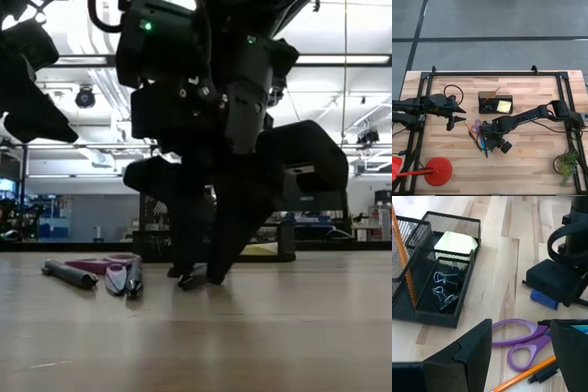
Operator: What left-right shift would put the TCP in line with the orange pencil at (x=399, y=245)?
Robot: That's 5.9 inches to the left.
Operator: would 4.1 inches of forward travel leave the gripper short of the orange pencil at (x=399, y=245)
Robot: yep
